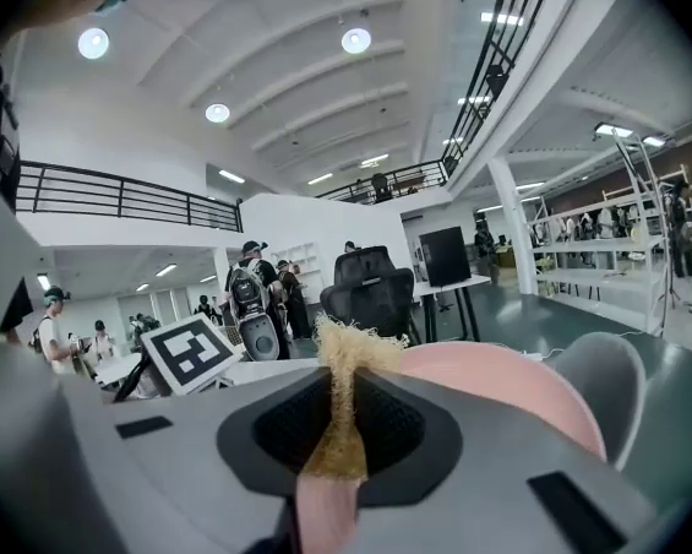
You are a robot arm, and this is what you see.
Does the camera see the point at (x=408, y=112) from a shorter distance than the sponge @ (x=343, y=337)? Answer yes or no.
No
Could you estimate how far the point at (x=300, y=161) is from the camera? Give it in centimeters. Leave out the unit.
583.5
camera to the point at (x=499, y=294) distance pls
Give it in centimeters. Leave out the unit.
273.8
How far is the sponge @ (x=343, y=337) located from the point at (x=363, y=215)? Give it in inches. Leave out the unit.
146.4
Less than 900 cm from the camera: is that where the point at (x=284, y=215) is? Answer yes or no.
Yes
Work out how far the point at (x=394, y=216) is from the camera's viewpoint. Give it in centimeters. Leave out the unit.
349.2
